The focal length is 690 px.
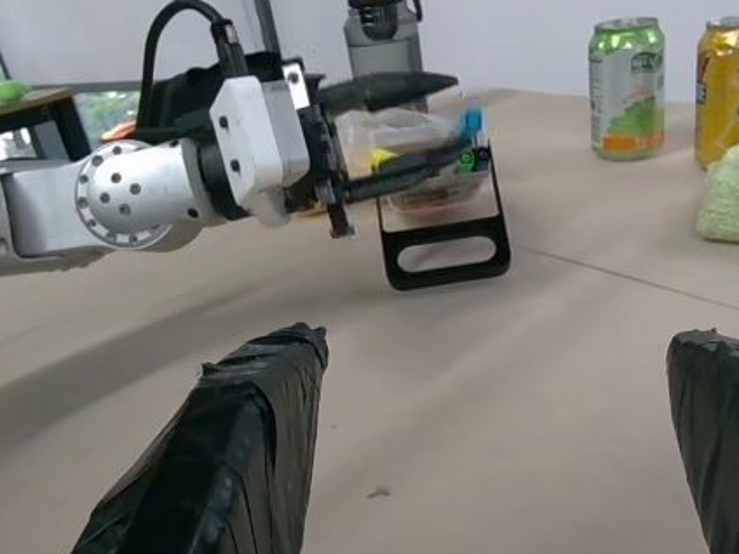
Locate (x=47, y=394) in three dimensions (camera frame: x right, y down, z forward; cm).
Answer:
(-17.3, 6.4, 38.5)

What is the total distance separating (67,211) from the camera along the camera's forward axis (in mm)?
362

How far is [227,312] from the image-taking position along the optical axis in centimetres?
43.8

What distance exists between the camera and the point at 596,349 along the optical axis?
324 mm

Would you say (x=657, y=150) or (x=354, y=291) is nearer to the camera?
(x=354, y=291)

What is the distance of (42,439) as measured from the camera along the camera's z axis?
1.132 feet

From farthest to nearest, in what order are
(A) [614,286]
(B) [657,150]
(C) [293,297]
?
1. (B) [657,150]
2. (C) [293,297]
3. (A) [614,286]

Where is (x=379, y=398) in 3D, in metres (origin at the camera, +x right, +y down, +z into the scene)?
(0.005, 0.056, 0.321)

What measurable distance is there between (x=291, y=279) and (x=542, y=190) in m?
0.211

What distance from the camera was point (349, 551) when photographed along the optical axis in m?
0.240

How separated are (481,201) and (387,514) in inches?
8.74

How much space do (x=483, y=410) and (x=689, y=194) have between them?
0.276 m

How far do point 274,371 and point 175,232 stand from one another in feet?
1.007

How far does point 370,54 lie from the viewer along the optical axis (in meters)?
0.757

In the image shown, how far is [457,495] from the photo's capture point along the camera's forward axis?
255 millimetres

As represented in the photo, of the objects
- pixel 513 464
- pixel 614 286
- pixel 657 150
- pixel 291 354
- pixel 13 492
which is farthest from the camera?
pixel 657 150

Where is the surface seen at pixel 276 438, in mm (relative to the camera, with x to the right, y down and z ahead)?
(-10, 17, 75)

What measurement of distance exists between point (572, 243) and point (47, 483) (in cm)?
32.1

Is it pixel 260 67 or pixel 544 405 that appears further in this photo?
pixel 260 67

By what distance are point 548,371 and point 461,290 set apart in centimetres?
10.2

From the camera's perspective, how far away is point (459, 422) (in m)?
0.293

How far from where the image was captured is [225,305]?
44.6cm
